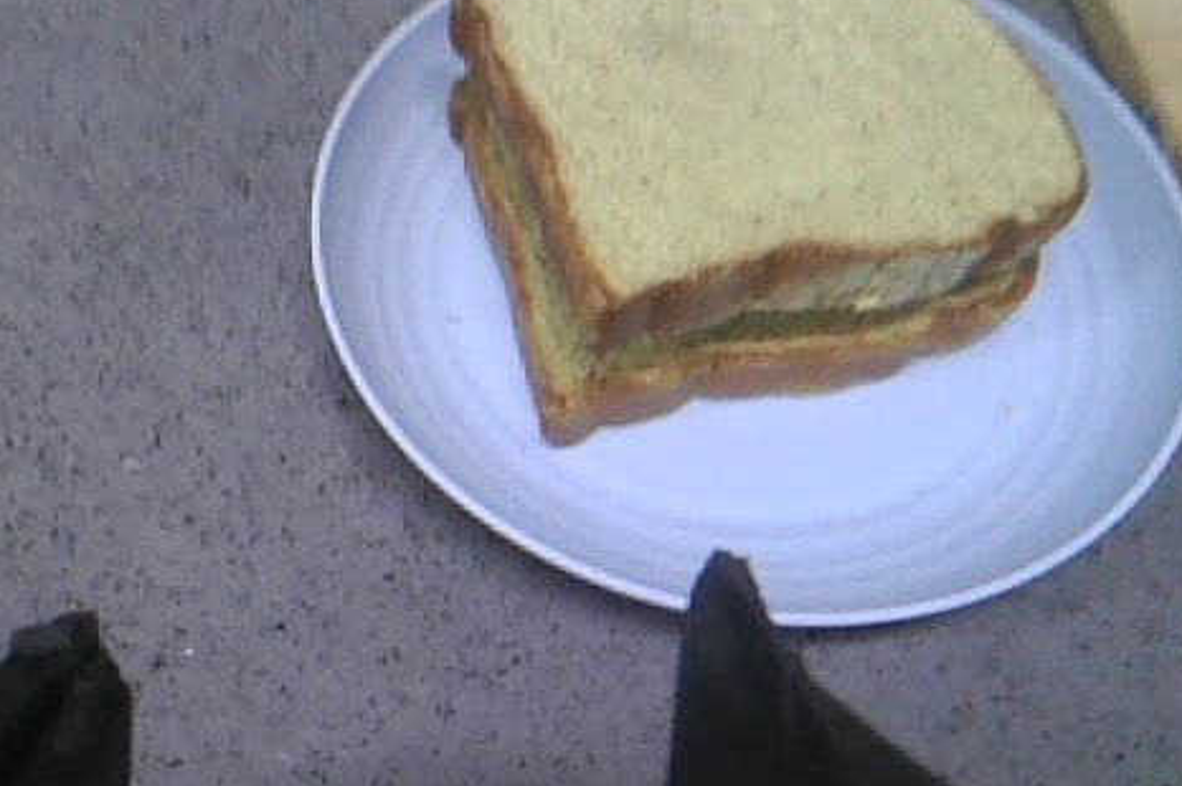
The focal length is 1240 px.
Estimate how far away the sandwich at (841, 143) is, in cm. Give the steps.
True size ≈ 14.5 cm
Edges: (486, 216), (1057, 99)
Size in pixels = sqrt((1057 - 486)^2 + (216 - 99)^2) = 583 px
Depth = focal length * true size / size in pixels = 1240 * 14.5 / 583 = 30.8 cm
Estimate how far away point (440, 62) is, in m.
0.357
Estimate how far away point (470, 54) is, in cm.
31.8
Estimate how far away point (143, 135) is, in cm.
37.2
